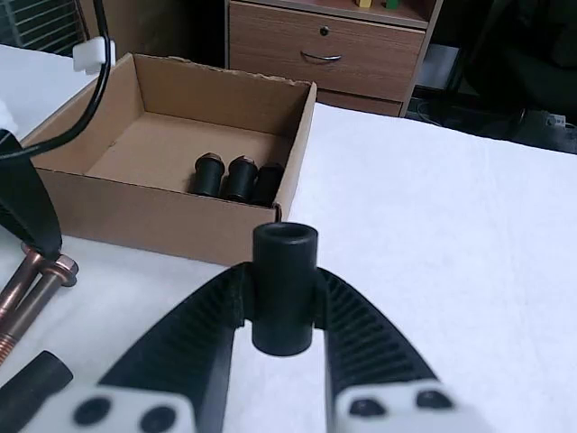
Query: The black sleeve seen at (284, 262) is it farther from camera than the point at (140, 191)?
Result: No
